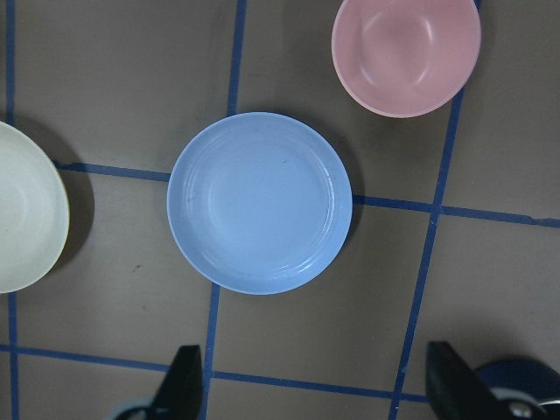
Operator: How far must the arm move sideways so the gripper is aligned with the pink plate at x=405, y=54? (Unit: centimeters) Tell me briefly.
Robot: Something like 11.6 cm right.
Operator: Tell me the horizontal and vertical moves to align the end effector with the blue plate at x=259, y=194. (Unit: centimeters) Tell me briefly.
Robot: Translate 3.9 cm left and 4.8 cm up.
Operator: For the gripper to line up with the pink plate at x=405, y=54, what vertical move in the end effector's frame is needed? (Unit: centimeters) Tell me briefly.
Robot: Approximately 19.5 cm up.
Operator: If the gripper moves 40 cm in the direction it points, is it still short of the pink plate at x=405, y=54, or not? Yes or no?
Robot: No.
